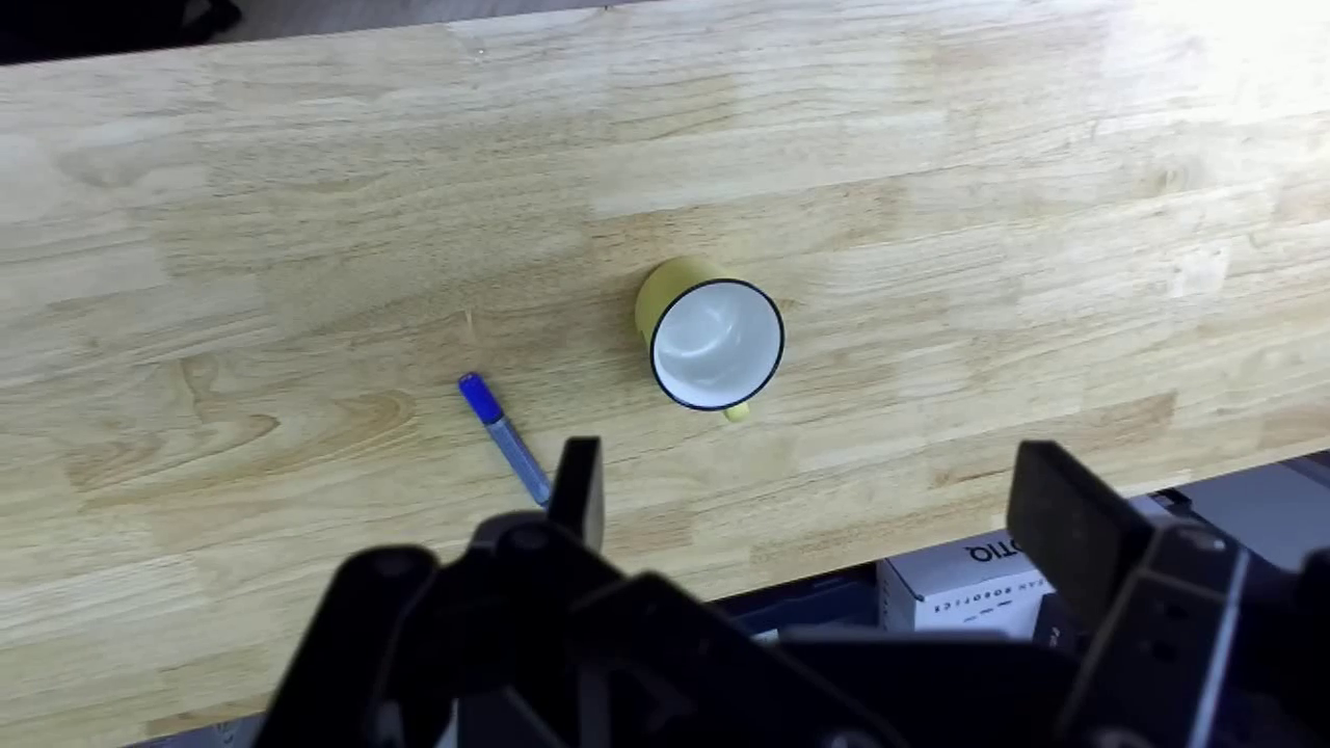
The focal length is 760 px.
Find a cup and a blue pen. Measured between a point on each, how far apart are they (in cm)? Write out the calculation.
Cup: pixel (709, 318), depth ≈ 59.6 cm
Blue pen: pixel (473, 388), depth ≈ 56.5 cm
Offset across the image ≈ 18.4 cm
Depth offset = 59.6 − 56.5 = 3.1 cm
Distance = √(offset across the image² + depth offset²) = √(18.4² + 3.1²) = 18.7 cm
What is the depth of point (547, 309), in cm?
57.0
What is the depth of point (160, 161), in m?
0.47
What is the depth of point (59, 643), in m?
0.58
